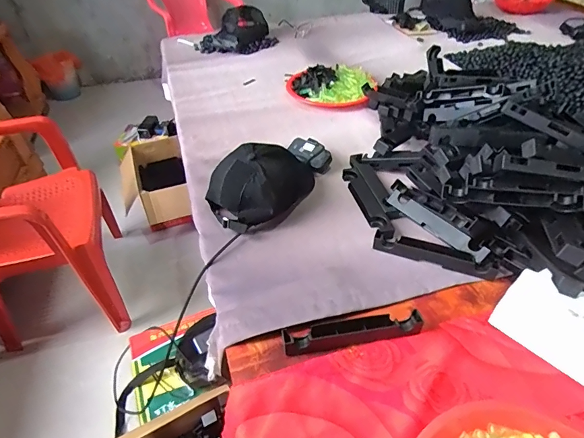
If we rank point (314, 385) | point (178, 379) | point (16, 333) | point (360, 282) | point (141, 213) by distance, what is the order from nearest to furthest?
point (314, 385) < point (360, 282) < point (178, 379) < point (16, 333) < point (141, 213)

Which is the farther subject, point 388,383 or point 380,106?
point 380,106

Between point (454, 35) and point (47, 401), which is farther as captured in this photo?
point (454, 35)

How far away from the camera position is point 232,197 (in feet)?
2.34

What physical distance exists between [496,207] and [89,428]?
4.001 ft

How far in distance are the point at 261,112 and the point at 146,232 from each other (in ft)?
2.53

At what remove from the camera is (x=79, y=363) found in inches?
46.82

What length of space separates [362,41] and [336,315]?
1339 millimetres

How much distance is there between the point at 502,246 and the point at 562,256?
0.12 metres

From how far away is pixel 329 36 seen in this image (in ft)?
5.20

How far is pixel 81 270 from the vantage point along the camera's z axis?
1.07 metres

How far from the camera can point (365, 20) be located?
5.645 feet

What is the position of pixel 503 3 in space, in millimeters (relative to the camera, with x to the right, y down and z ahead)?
(1016, -1034, 1890)

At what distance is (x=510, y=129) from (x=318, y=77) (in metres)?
0.56

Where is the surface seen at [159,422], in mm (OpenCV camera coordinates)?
(-284, 437, 836)

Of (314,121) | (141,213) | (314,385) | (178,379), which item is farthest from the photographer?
(141,213)

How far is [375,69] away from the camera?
125.0 centimetres

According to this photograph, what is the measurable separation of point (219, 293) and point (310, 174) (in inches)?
13.39

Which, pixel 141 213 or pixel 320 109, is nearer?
pixel 320 109

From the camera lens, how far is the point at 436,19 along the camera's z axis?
5.595ft

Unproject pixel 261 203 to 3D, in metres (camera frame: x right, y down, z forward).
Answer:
(-0.055, -0.029, 0.711)

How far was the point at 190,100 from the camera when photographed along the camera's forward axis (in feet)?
3.92

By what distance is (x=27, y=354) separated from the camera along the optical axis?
1.18 m
